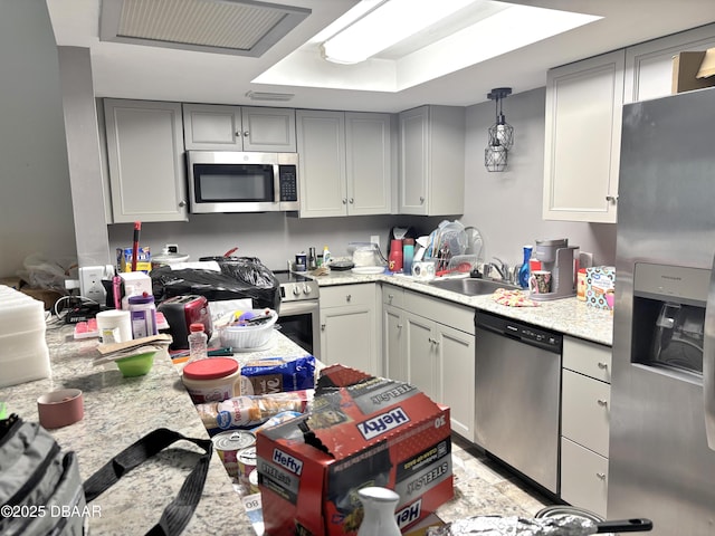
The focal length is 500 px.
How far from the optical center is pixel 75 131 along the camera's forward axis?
6.97 feet

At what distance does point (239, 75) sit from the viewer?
257 centimetres

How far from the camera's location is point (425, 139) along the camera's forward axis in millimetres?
3641

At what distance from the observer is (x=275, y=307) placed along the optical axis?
2463 millimetres

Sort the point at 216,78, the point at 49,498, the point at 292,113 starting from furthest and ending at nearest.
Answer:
the point at 292,113
the point at 216,78
the point at 49,498

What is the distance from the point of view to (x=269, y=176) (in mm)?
3504

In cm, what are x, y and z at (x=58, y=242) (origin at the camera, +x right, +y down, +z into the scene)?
(-192, -16, 323)

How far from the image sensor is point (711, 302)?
139 centimetres

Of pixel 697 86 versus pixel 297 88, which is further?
pixel 297 88

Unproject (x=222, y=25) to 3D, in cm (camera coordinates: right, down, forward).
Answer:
(-47, -86, 177)

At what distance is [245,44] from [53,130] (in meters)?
1.85

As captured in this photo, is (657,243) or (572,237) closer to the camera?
(657,243)

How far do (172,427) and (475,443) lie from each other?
7.20ft

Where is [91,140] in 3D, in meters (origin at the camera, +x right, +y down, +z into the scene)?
(-1.14, -0.55, 2.15)

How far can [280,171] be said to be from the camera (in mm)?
3525

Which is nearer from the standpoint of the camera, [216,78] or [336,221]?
[216,78]

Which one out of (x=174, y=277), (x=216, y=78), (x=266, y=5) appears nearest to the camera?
(x=266, y=5)

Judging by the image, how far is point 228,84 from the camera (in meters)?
2.78

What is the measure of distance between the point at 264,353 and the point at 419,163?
234 cm

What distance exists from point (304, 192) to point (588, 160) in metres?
1.95

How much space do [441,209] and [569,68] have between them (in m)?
1.42

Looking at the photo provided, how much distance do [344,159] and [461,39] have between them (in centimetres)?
144

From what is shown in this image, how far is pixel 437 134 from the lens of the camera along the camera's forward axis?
364cm
